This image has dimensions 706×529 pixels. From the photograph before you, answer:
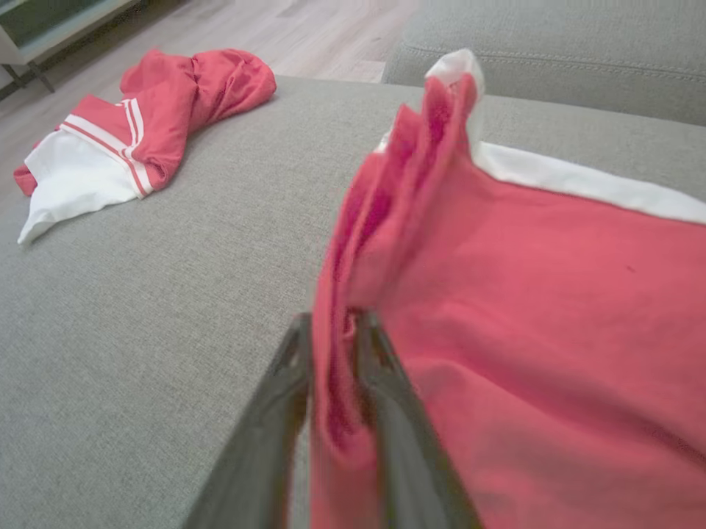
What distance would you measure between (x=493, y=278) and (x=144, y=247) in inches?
8.89

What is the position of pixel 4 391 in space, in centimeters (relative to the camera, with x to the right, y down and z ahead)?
(-21.9, 7.9, 20.2)

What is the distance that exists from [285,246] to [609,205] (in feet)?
0.565

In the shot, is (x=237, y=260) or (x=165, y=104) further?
(x=165, y=104)

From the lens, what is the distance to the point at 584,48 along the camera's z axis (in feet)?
1.298

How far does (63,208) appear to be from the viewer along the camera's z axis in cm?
28.5

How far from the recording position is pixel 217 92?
340 millimetres

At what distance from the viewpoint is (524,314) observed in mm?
150

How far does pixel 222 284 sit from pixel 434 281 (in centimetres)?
12.6

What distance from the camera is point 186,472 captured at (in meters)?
0.152

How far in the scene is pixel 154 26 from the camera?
1889mm

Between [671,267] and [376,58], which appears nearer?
[671,267]

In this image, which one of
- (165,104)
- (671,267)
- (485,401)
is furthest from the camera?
(165,104)

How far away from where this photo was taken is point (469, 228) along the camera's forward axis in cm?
17.3

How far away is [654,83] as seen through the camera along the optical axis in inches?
14.56

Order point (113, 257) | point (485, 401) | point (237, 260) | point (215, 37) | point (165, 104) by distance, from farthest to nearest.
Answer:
point (215, 37) > point (165, 104) > point (113, 257) > point (237, 260) > point (485, 401)

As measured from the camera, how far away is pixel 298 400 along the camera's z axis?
7.4 centimetres

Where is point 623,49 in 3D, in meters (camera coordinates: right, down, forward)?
(0.269, -0.214, 0.381)

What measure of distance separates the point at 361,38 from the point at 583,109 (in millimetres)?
1255

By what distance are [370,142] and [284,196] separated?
0.079m

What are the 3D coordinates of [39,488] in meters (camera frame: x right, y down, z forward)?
(-0.162, 0.115, 0.163)

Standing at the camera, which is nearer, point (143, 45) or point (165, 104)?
point (165, 104)

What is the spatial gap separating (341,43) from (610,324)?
1.437m
